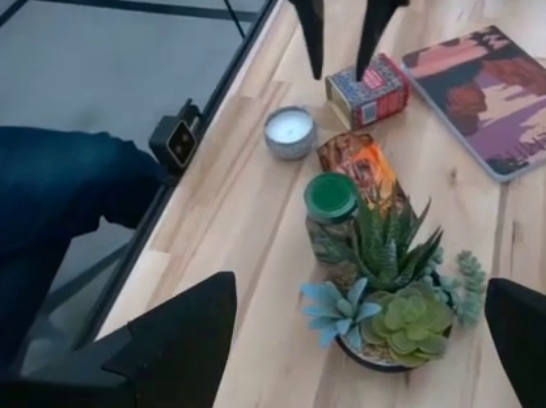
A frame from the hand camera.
<question>How much does the wrist need to advance for the fingertips to be even with the small red tin at (369, 90)? Use centimeters. Just the number.</question>
<answer>41.3</answer>
<question>Which side would I find the small red tin at (369, 90) on relative to my fingers, left or right?</question>
<answer>right</answer>
